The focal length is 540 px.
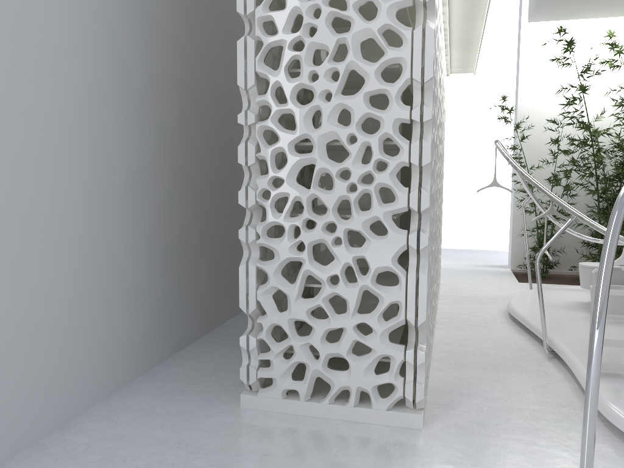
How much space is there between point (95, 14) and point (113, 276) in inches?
72.5

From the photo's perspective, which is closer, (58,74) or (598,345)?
(598,345)

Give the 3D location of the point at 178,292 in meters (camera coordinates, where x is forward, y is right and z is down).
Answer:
(4.96, -1.22, 0.53)

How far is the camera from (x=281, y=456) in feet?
10.3

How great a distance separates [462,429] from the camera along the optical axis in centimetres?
349

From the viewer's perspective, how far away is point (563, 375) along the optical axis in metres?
4.45

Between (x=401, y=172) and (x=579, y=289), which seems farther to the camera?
(x=579, y=289)

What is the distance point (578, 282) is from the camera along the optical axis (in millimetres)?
8695

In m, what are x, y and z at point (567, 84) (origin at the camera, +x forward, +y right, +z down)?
(9.12, 4.31, -2.52)

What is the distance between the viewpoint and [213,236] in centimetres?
565

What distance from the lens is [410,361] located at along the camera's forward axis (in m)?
3.45

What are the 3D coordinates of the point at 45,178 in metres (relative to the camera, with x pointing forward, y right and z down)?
(3.29, -1.63, -0.34)

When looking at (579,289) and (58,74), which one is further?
(579,289)

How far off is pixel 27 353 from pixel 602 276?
3167 millimetres

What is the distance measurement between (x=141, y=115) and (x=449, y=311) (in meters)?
4.24

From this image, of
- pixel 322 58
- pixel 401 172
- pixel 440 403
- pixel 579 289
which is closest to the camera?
pixel 440 403

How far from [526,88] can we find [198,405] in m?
7.98

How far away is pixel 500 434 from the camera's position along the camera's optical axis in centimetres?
343

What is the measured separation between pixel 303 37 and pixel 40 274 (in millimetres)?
2187

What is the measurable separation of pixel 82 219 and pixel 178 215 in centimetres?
133

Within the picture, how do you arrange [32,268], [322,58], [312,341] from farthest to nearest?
[322,58]
[312,341]
[32,268]

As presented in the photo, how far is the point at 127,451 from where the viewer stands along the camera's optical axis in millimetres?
3191

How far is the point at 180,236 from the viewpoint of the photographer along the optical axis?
4964 millimetres
